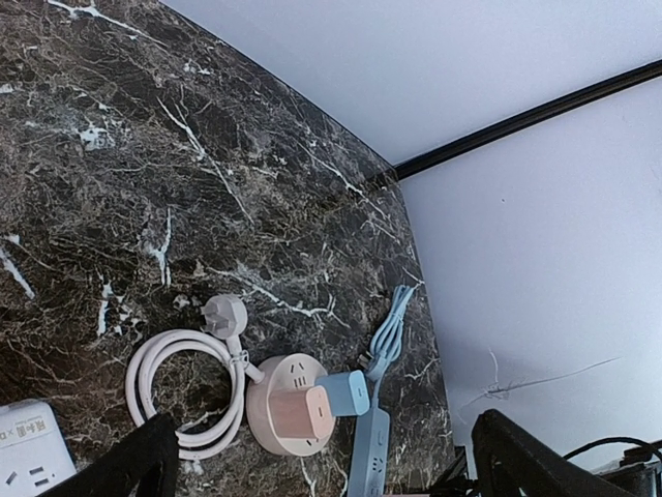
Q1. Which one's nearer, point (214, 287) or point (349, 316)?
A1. point (214, 287)

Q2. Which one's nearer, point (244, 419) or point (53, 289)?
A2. point (53, 289)

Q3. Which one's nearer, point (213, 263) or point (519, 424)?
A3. point (213, 263)

